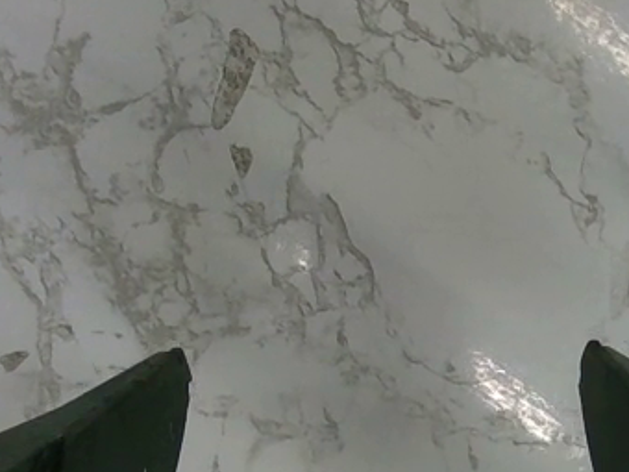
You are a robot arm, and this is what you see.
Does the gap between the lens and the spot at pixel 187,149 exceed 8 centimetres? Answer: Yes.
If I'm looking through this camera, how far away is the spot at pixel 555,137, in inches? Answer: 7.7 inches.
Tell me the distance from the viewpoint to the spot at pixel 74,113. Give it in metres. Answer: 0.208 metres.
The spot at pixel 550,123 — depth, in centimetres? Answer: 19.6 centimetres.
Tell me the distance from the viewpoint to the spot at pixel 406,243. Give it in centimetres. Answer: 20.6 centimetres.
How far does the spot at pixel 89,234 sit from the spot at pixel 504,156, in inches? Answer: 4.7 inches.
